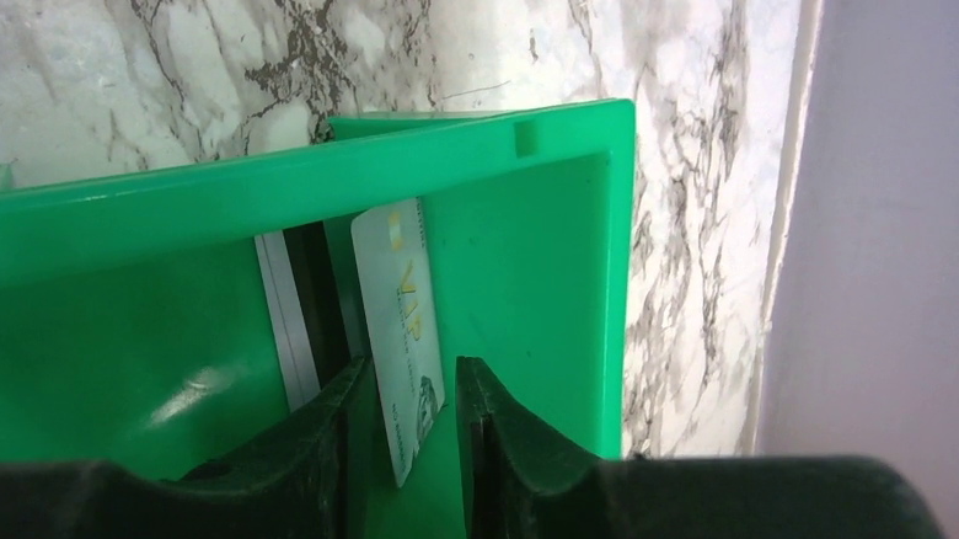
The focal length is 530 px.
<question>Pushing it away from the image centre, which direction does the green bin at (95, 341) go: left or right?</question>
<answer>Left.</answer>
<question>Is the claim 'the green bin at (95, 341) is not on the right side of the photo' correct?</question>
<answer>Yes.</answer>
